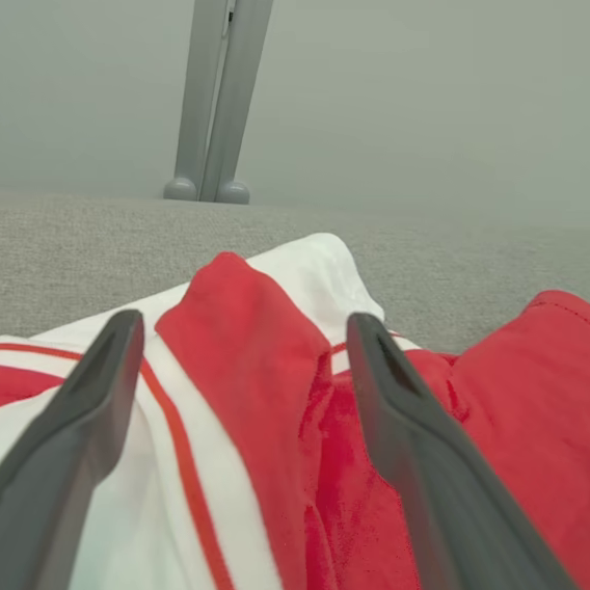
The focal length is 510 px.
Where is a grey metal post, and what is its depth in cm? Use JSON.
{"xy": [233, 71], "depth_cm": 54.5}
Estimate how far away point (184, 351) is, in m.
0.151
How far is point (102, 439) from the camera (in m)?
0.080
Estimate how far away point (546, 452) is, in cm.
16.5
